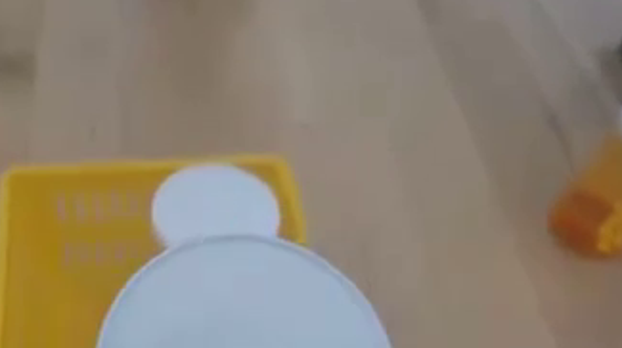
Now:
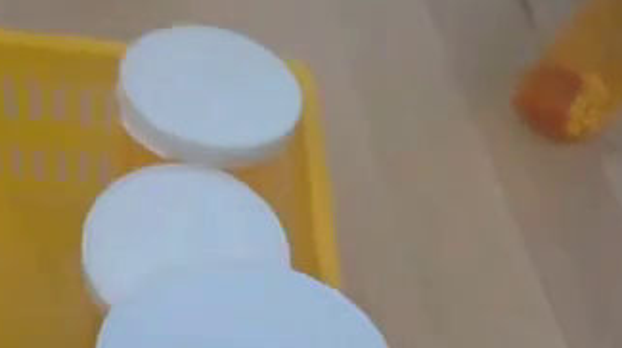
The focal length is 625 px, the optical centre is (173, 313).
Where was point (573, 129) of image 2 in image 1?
[603, 246]
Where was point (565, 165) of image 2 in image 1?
[595, 276]
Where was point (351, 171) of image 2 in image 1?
[402, 281]
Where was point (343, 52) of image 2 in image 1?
[398, 181]
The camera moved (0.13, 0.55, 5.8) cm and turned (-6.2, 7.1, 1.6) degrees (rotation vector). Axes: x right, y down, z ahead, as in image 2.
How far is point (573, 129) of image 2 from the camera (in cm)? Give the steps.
Match in image 1: (603, 246)
Lens distortion: small
Corrected for the turn = (603, 246) rotated by (6.2, -7.1, -1.6) degrees = (501, 174)
Disparity in x = 501 − 573 = -72 px
Pixels from centre = 501 − 173 = 328 px
Depth = (focal length × move right − pixels from centre × move ahead) / disparity = (625 × 0.13 − 328 × 5.8) / (-72) = (81.25 − 1902.4) / (-72) = -1821.15 / (-72) = 25.3 cm
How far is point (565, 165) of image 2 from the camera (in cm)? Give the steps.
Match in image 1: (595, 276)
Lens distortion: small
Corrected for the turn = (595, 276) rotated by (6.2, -7.1, -1.6) degrees = (493, 202)
Disparity in x = 493 − 565 = -72 px
Pixels from centre = 493 − 173 = 320 px
Depth = (focal length × move right − pixels from centre × move ahead) / disparity = (625 × 0.13 − 320 × 5.8) / (-72) = (81.25 − 1856) / (-72) = -1774.75 / (-72) = 24.6 cm
